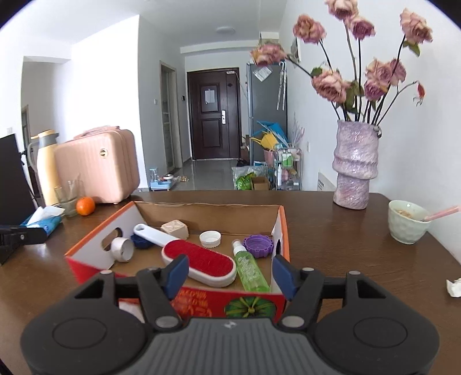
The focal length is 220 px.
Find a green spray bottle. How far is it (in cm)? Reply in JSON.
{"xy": [249, 270], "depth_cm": 29.2}
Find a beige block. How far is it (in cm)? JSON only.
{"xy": [175, 228], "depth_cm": 40.1}
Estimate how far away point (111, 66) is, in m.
2.129
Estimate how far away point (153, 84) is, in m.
2.719
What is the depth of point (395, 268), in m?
0.290
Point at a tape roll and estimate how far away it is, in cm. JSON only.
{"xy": [123, 249], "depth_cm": 34.0}
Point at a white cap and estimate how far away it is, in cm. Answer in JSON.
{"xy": [210, 238], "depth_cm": 39.6}
